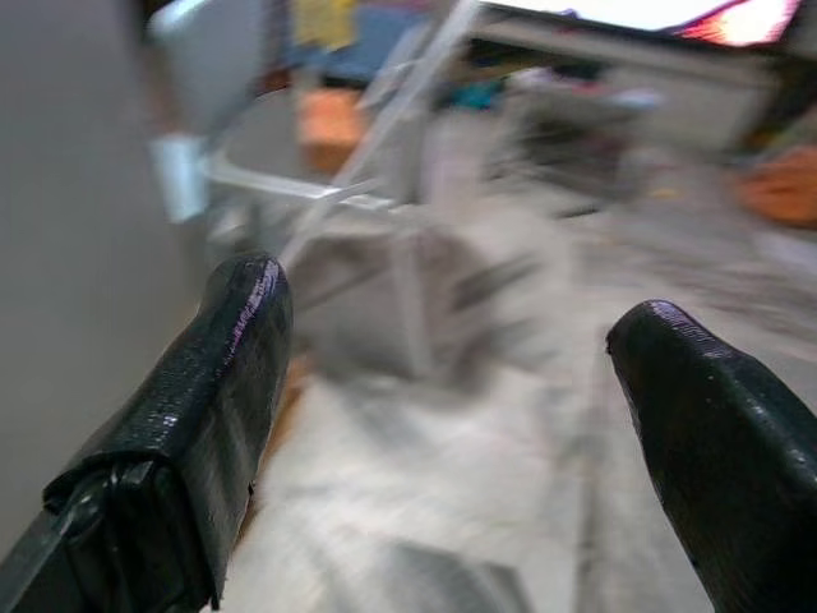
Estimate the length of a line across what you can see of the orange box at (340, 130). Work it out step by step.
True size: about 10.6 cm
Endpoints: (299, 130), (365, 130)
Size in the image = 365 - 299 = 66 px
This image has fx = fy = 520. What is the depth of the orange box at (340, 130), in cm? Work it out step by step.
Depth = focal length * true size / size in the image = 520 * 10.6 / 66 = 83.5 cm
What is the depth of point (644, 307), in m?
0.10
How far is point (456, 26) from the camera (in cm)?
65.1
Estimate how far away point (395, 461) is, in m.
0.90
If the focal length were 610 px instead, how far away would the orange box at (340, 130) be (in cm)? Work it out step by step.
Depth = focal length * true size / size in the image = 610 * 10.6 / 66 = 98.0 cm
